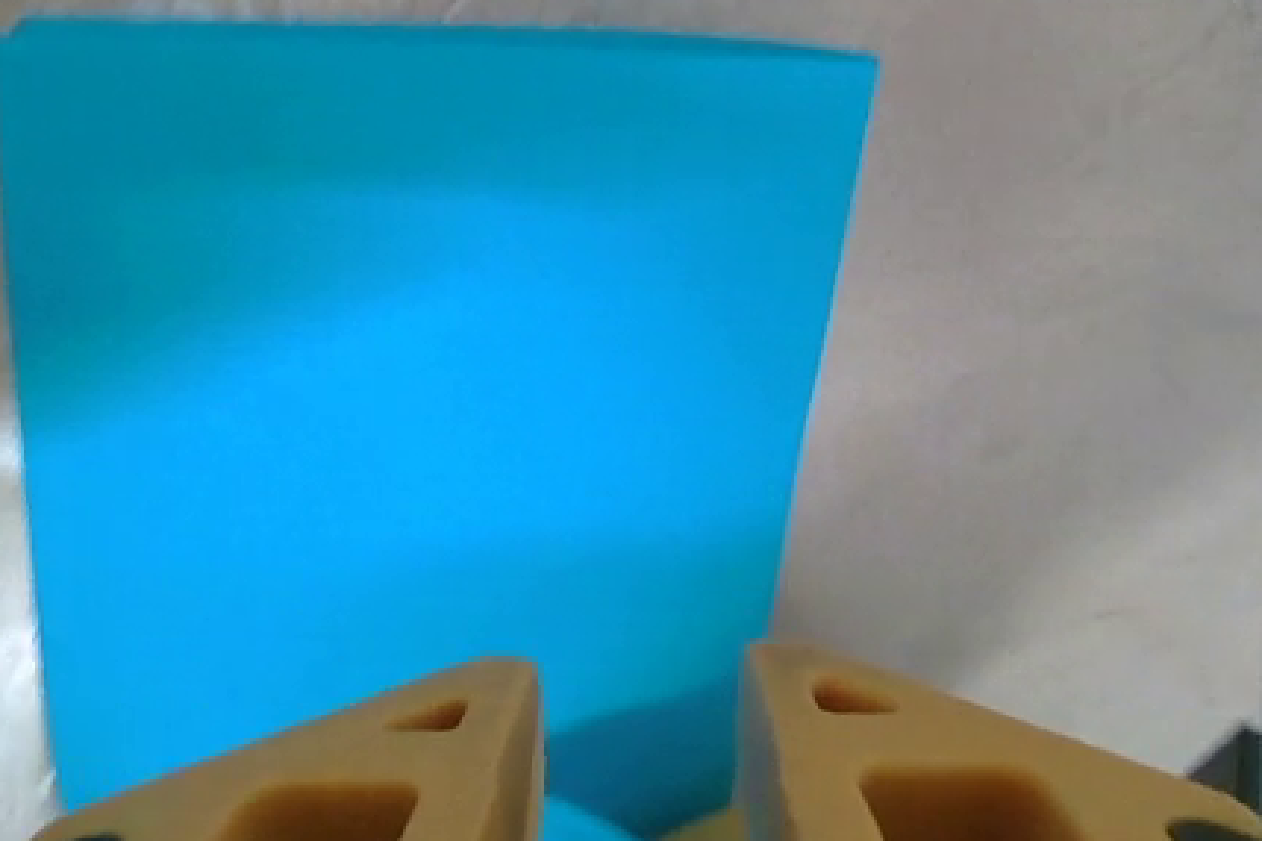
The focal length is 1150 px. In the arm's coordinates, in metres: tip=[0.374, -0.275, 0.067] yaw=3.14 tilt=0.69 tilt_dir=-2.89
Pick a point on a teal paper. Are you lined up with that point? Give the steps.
Teal paper: at (419, 330)
Spot straight below the gripper: (365, 482)
Offset right in the picture ≈ 0.008 m
Offset up in the picture ≈ 0.017 m
Picture right, in the arm's axes = (cos(yaw), sin(yaw)) = (cos(3.14), sin(3.14)) = (-1.000, 0.002)
Picture up, in the arm's axes = (-sin(yaw), cos(yaw)) = (-0.002, -1.000)
Move = offset right · picture right + offset up · picture up = 0.008 · (-1.000, 0.002) + 0.017 · (-0.002, -1.000) = (-0.008, -0.017) m
Goal = tip + move = (0.374, -0.275) + (-0.008, -0.017) = (0.366, -0.292) m
Distance to move = √((-0.008)² + (-0.017)²) = 0.019 m
Lined up (within 0.02 m)? 0.019 < 0.02, so yes
